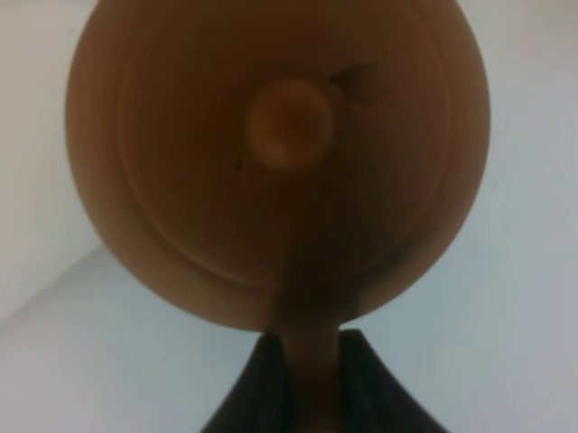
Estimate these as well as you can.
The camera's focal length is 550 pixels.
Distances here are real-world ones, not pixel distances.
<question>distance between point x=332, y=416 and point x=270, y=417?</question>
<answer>2.5 centimeters</answer>
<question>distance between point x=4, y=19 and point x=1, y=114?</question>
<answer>5.8 centimeters</answer>
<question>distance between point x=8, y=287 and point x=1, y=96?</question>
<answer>10.3 centimeters</answer>
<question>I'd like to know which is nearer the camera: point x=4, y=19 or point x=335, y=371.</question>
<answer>Point x=335, y=371</answer>
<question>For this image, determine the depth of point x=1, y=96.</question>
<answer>23.4 centimeters</answer>
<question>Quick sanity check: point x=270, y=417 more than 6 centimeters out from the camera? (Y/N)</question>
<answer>Y</answer>
